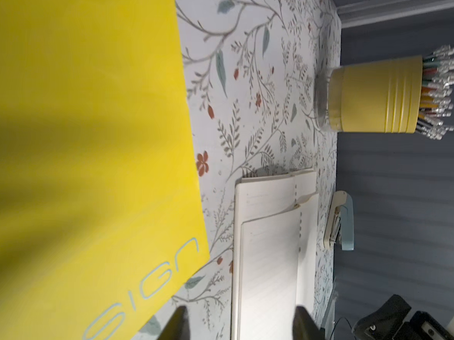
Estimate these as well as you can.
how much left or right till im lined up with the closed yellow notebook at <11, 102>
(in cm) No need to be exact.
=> left by 7 cm
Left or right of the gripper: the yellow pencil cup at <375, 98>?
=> right
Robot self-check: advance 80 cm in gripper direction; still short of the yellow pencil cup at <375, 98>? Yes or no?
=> no
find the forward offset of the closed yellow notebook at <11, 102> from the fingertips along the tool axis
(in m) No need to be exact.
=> 0.02 m
